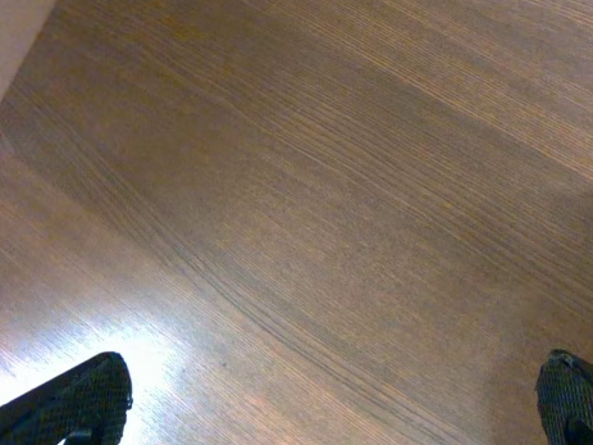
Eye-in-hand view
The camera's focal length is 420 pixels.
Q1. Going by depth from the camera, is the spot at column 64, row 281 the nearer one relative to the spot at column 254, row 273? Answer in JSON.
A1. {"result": false}

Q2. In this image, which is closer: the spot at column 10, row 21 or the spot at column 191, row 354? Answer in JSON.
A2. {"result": "spot at column 191, row 354"}

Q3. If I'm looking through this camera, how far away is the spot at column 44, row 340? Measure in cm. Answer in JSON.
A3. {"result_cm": 47.7}

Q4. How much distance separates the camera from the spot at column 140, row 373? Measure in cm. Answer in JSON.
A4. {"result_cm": 43.7}

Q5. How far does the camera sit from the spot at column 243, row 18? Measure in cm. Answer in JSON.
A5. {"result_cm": 44.5}

